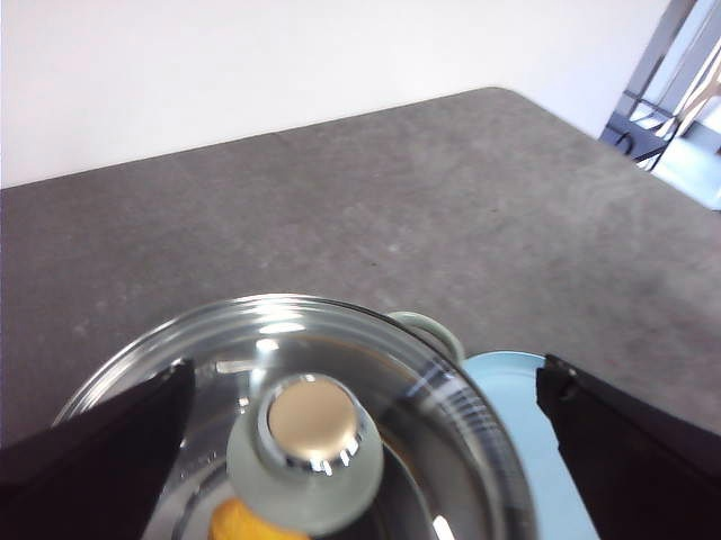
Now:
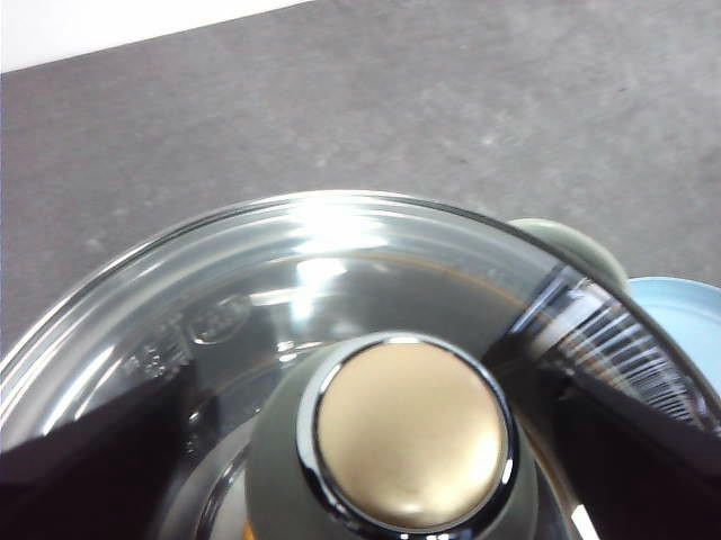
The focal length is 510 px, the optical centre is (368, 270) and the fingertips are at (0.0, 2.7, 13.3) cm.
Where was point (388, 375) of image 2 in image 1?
[305, 395]
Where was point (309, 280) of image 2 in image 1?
[262, 354]
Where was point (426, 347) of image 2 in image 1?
[325, 382]
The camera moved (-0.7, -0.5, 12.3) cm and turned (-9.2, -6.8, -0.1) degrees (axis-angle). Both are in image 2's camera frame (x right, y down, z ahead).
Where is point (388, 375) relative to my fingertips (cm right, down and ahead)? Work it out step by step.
In image 1: (305, 395)
Lens distortion: small
With the camera's turn undone = (305, 395) rotated by (9.2, 6.8, 0.1) degrees = (367, 310)
Shift in y = 310 - 375 = -65 px
Pixels from centre = 310 - 270 = 40 px
Depth = (focal length · move down - pixels from centre · move ahead) / shift = (510 · (-0.5) - 40 · 12.3) / (-65) = (-255 - 492) / (-65) = -747 / (-65) = 11.5 cm
Right of the camera = (x - centre x) · depth / focal length = (388 - 368) · 11.5 / 510 = 0.5 cm
Down from the camera = (y - centre y) · depth / focal length = (375 - 270) · 11.5 / 510 = 2.4 cm
Offset = (right, down, depth) - fingertips = (0.5, 2.4, 11.5) - (0.0, 2.7, 13.3) = (0.5, -0.3, -1.8) cm
Between the fingers? yes
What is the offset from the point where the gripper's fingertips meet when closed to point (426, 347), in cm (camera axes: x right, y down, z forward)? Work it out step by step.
In image 1: (325, 382)
Lens distortion: small
With the camera's turn undone = (325, 382) rotated by (9.2, 6.8, 0.1) degrees = (386, 298)
Shift in y = 298 - 347 = -49 px
Pixels from centre = 298 - 270 = 28 px
Depth = (focal length · move down - pixels from centre · move ahead) / shift = (510 · (-0.5) - 28 · 12.3) / (-49) = (-255 - 344.4) / (-49) = -599.4 / (-49) = 12.2 cm
Right of the camera = (x - centre x) · depth / focal length = (426 - 368) · 12.2 / 510 = 1.4 cm
Down from the camera = (y - centre y) · depth / focal length = (347 - 270) · 12.2 / 510 = 1.8 cm
Offset = (right, down, depth) - fingertips = (1.4, 1.8, 12.2) - (0.0, 2.7, 13.3) = (1.4, -0.9, -1.1) cm
Between the fingers? maybe
